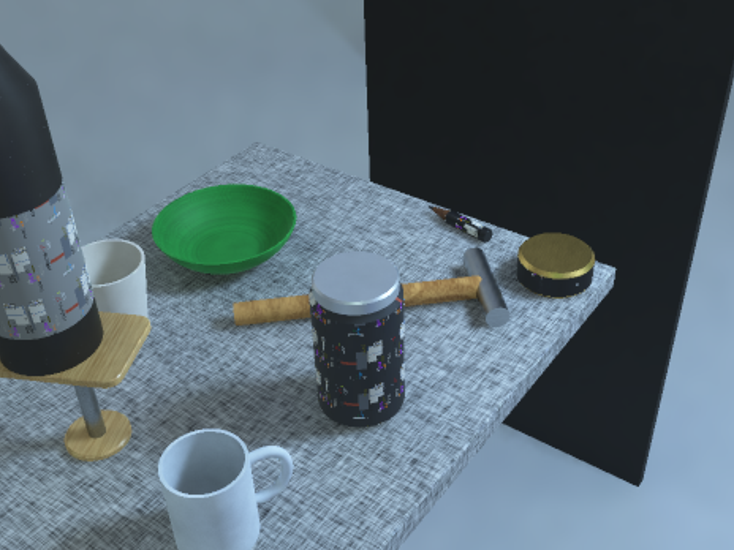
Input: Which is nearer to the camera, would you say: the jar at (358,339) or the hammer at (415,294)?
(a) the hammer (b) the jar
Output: b
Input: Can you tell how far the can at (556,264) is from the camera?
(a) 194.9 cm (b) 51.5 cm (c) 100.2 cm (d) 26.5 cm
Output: c
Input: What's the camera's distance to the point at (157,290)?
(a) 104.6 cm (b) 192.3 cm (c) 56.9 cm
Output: a
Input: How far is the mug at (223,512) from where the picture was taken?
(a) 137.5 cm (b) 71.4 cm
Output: b
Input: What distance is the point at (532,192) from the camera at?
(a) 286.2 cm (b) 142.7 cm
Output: b
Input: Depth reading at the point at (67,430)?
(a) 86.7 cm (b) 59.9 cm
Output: a
